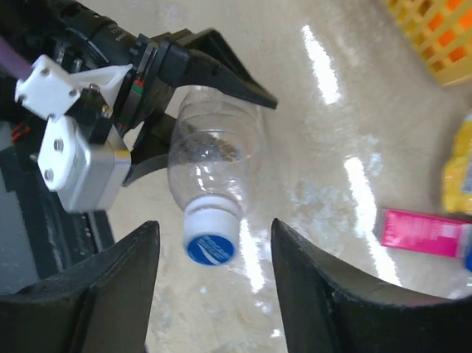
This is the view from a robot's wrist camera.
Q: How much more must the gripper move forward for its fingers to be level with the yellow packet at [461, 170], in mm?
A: Close to 122mm.
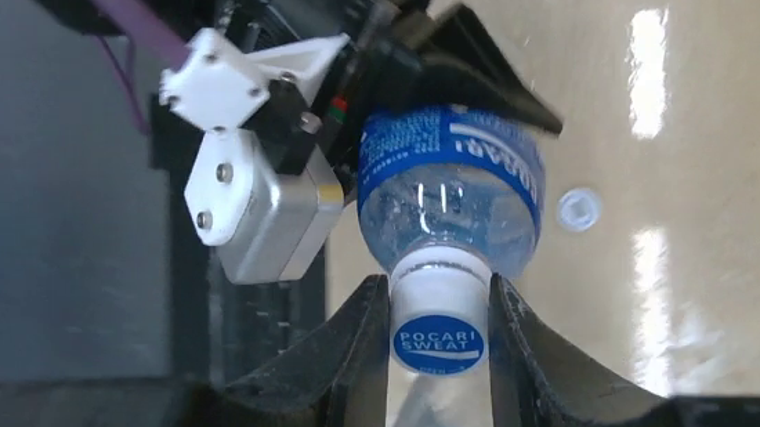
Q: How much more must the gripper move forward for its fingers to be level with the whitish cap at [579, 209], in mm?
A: Close to 167mm.
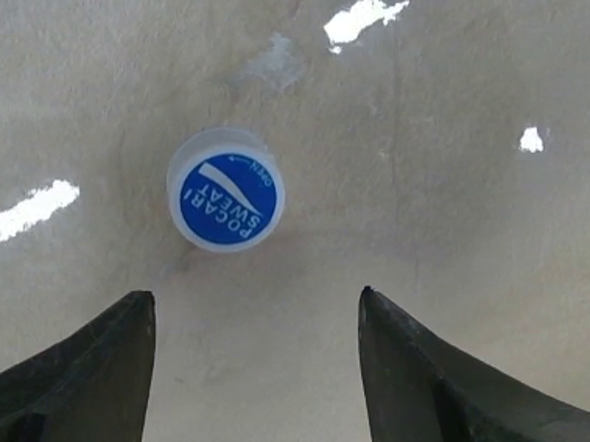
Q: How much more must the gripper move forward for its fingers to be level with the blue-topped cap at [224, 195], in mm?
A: Close to 23mm.
